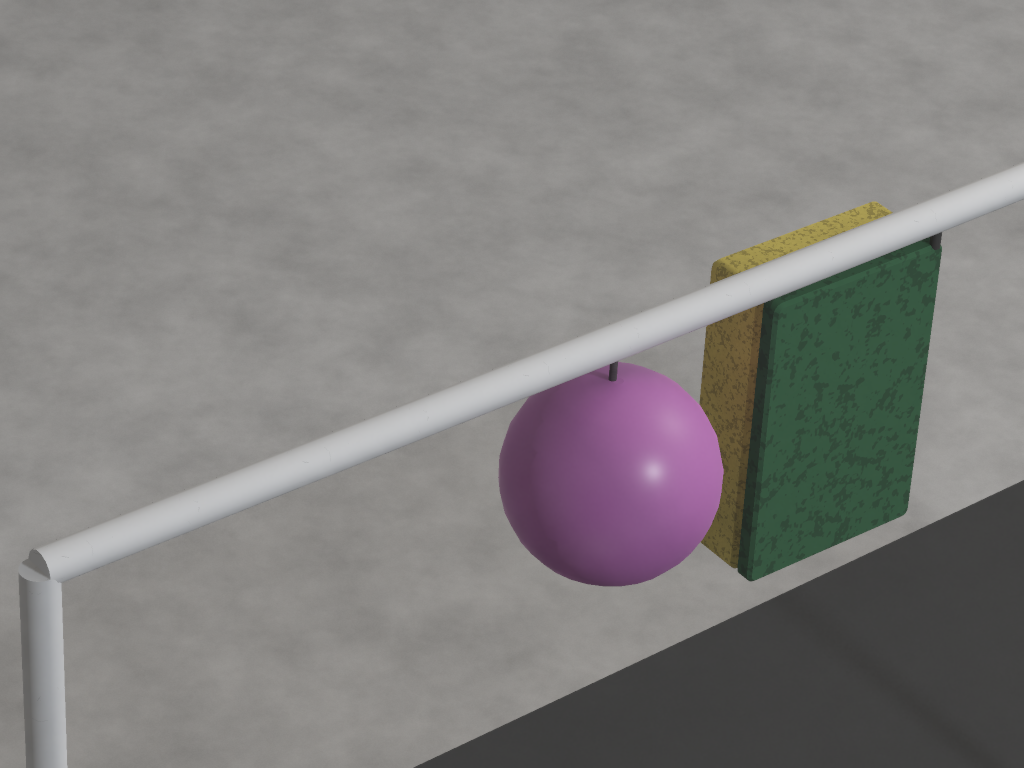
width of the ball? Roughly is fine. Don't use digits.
Two inches.
